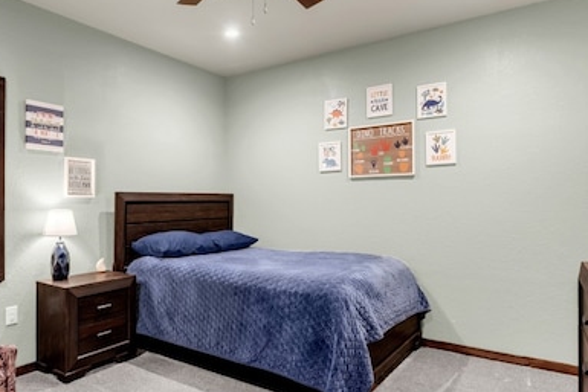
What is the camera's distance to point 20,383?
9.08 feet

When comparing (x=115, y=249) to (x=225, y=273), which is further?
(x=115, y=249)

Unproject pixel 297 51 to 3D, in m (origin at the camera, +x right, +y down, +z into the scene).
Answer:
(0.01, -1.44, 4.38)

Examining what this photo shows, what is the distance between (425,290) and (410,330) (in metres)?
0.45

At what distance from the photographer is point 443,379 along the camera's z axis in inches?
124

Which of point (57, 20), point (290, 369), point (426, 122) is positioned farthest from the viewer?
point (426, 122)

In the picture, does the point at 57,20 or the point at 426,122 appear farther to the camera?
the point at 426,122

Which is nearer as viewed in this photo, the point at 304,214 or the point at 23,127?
the point at 23,127

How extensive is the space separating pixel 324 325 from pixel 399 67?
2562 millimetres

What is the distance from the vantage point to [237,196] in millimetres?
5081

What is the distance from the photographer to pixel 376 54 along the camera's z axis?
4.19m

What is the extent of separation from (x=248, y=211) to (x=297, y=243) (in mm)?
751

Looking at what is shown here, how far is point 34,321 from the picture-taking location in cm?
306

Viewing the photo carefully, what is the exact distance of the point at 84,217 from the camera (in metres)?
3.50

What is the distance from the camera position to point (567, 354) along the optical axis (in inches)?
132

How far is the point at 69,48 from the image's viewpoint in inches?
133

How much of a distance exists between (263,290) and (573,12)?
3.00m

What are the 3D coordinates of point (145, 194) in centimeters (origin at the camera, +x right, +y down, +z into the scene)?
(-142, -1, 400)

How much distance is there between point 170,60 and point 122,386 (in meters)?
3.16

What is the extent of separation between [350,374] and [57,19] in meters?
3.38

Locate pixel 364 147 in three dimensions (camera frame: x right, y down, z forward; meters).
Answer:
(0.64, -0.46, 4.22)

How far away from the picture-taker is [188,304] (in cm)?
315

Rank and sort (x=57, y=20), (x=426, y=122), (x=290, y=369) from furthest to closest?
1. (x=426, y=122)
2. (x=57, y=20)
3. (x=290, y=369)
